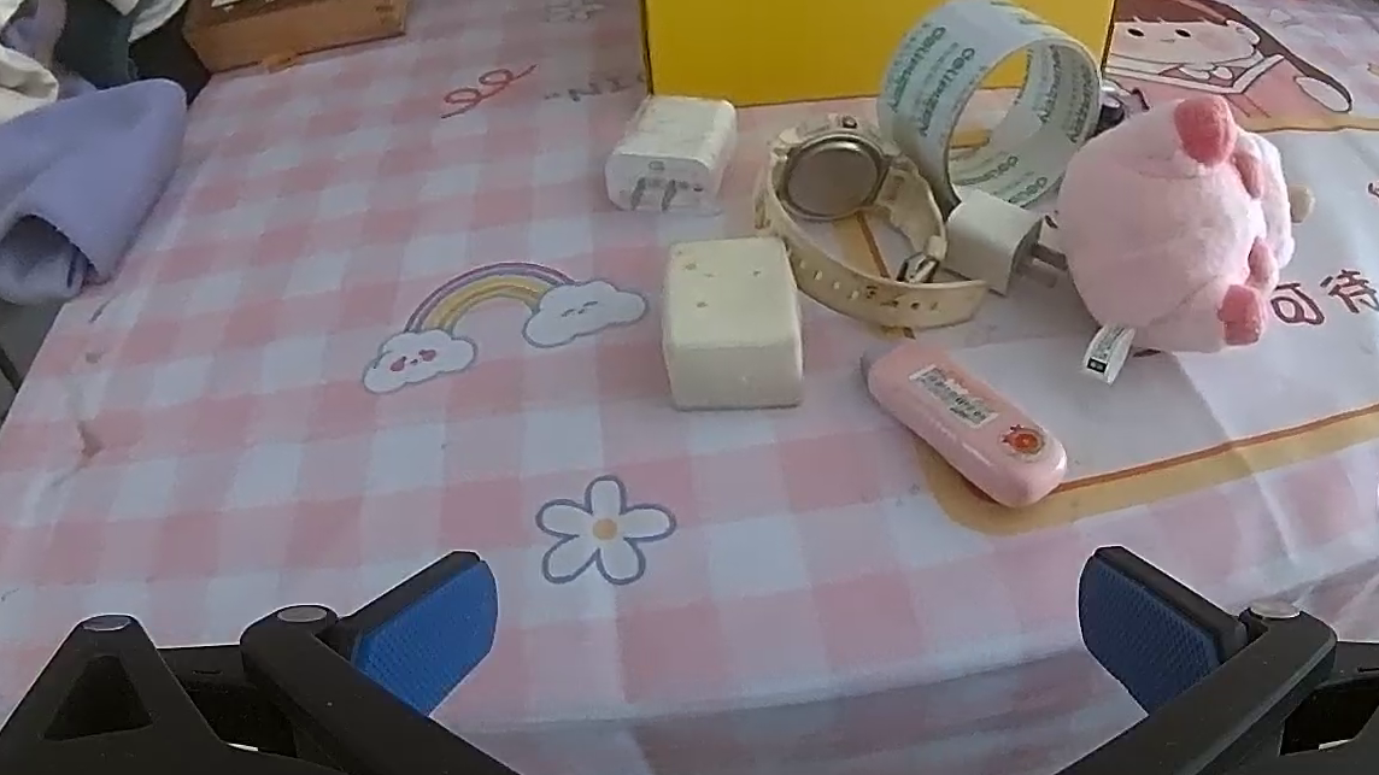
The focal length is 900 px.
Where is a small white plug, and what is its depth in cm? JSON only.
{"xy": [992, 236], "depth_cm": 31.7}
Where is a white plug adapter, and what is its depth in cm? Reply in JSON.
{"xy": [669, 154], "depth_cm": 34.6}
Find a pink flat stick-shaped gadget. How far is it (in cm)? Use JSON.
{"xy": [964, 426], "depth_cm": 26.0}
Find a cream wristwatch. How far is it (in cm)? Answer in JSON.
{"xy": [849, 209], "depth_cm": 35.4}
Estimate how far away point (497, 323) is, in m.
0.316
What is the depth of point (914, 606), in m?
0.236
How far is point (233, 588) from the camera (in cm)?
23.1
